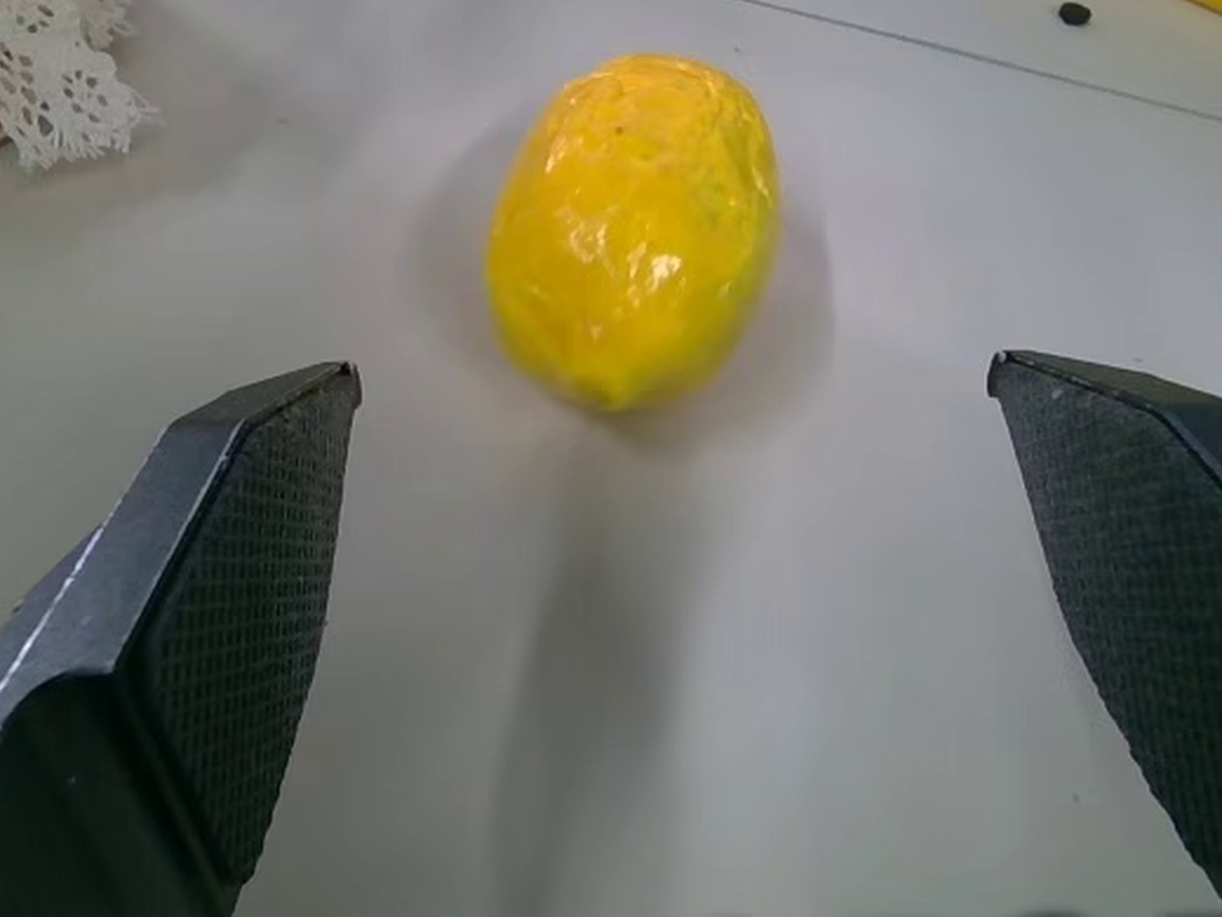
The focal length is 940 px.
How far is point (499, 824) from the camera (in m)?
0.12
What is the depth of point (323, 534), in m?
0.09
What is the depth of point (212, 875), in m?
0.06
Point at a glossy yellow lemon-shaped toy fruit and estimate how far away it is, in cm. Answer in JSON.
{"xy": [630, 226], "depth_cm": 14.2}
